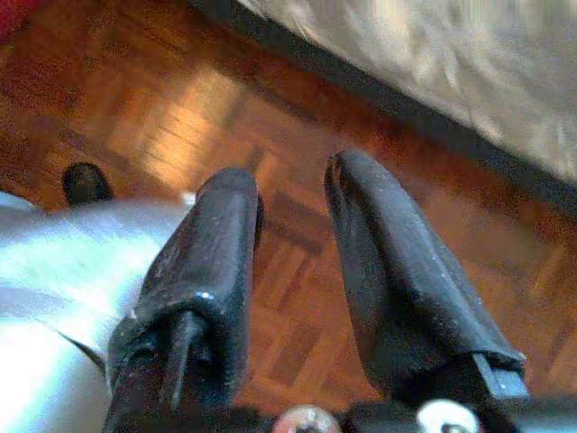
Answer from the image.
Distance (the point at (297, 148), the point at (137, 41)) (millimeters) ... 328
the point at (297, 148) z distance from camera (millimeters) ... 654
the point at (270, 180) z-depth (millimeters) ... 660
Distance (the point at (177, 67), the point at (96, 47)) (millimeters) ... 136
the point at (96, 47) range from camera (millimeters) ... 608
